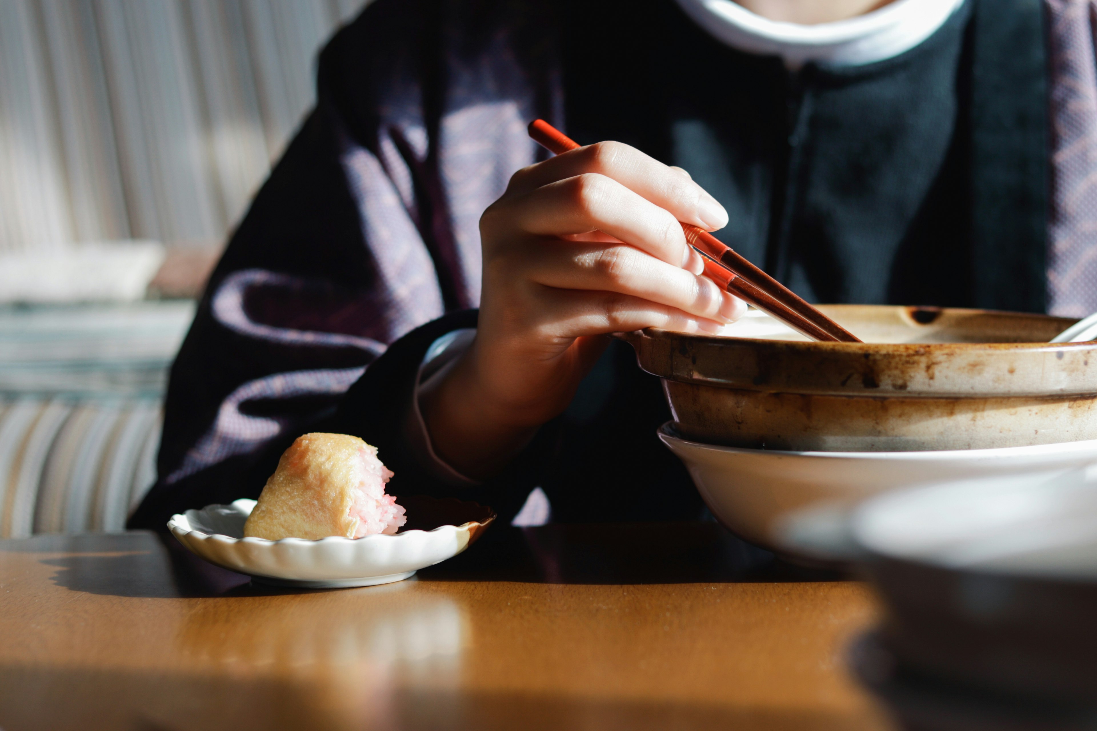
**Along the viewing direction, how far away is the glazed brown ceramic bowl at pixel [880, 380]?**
15.4 inches

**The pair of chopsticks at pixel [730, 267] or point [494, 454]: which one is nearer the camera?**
The pair of chopsticks at pixel [730, 267]

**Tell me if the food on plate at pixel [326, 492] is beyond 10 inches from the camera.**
Yes

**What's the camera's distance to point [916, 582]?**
9.2 inches

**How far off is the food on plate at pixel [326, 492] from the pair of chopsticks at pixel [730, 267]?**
8.0 inches

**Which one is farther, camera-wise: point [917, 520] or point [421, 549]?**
Point [421, 549]

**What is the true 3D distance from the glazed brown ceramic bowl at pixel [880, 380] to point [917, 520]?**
5.8 inches

